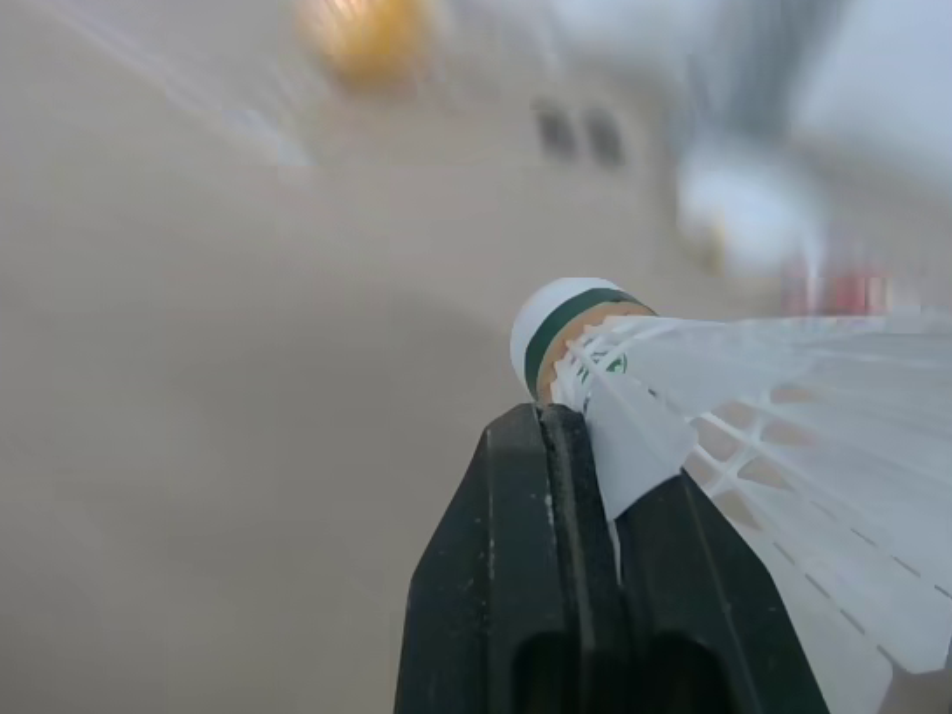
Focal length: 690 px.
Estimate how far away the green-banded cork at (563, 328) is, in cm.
12.1
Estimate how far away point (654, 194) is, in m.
0.346
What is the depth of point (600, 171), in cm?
35.1
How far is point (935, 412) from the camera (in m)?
0.104
